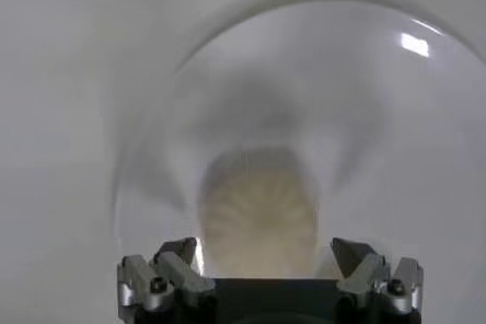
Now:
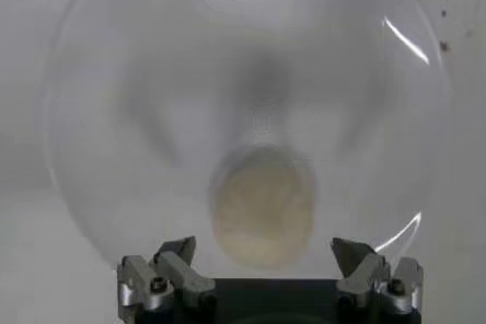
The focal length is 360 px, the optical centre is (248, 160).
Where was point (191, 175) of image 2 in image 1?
hidden
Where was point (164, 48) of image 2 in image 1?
[232, 162]
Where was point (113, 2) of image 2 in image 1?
[176, 121]
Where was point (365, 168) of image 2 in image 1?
[454, 262]
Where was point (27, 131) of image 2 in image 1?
[96, 264]
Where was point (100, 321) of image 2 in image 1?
out of view
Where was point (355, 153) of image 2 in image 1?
[442, 248]
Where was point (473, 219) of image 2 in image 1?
out of view
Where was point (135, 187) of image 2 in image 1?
hidden
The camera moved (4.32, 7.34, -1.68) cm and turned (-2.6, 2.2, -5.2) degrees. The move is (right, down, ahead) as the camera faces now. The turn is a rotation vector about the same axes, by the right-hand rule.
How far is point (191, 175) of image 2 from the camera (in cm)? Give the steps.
In image 1: hidden, so can't triangulate
Depth by eye ≈ 28.2 cm
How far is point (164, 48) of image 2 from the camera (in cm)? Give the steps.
In image 1: (232, 162)
Lens distortion: small
Corrected for the turn = (232, 162) rotated by (2.6, -2.2, 5.2) degrees = (219, 144)
Disparity in y = 144 - 48 = 96 px
Pixels from centre = 144 - 160 = -16 px
Depth = (focal length * move down - pixels from centre * move ahead) / disparity = (360 * 7.34 - (-16) * (-1.68)) / 96 = (2642.4 - 26.88) / 96 = 2615.52 / 96 = 27.2 cm
